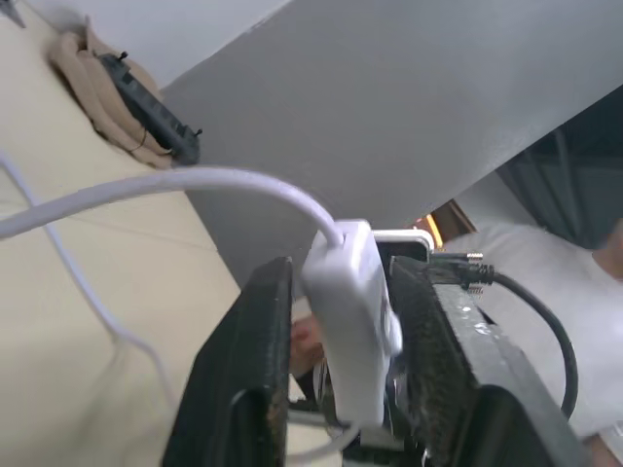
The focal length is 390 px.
Input: What distance separates the spot at pixel [320, 415] from the camera? A rough figure will do.
Output: 8 inches from the camera.
Input: What is the distance between the camera and the spot at pixel [12, 173]? A rough figure will do.
Output: It's roughly 11 inches from the lens.
Input: Let me know the depth of the spot at pixel [448, 295]. A rough figure will do.
Output: 3 inches, roughly.
Input: Give the depth of the spot at pixel [331, 260] relative to the camera. A rough figure will do.
Output: Around 3 inches.
Input: The spot at pixel [201, 29] — depth? A rough figure will do.
Output: Its depth is about 27 inches.
Input: Q: distance between the spot at pixel [12, 173] and the spot at pixel [201, 29]? A rough figure will do.
Output: My estimate is 20 inches.
Input: Please report the distance between the lens and the spot at pixel [91, 194]. A rough figure will do.
Output: Depth: 3 inches.
